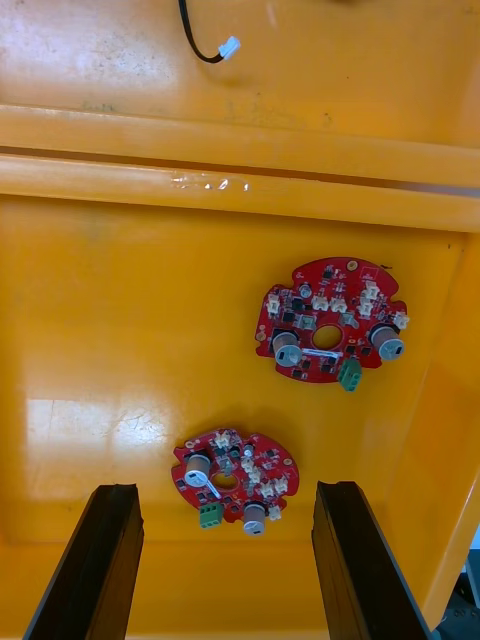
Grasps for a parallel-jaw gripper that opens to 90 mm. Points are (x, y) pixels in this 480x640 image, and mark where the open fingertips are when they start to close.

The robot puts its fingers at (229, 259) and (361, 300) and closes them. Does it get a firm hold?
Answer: No

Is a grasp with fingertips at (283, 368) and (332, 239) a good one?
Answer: Yes

